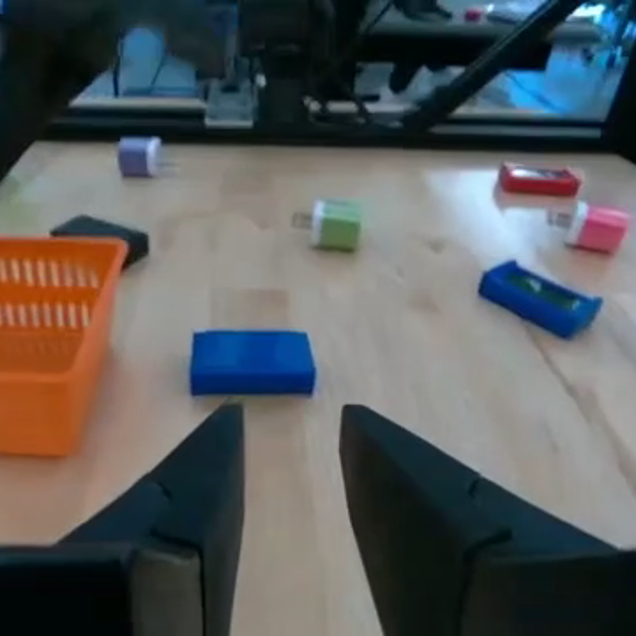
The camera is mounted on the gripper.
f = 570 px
Q1. What's the overall length of the blue block seen at [246, 363]? Answer in centimetres. No need to be exact. Say it as you would aloud.
A1. Six centimetres.

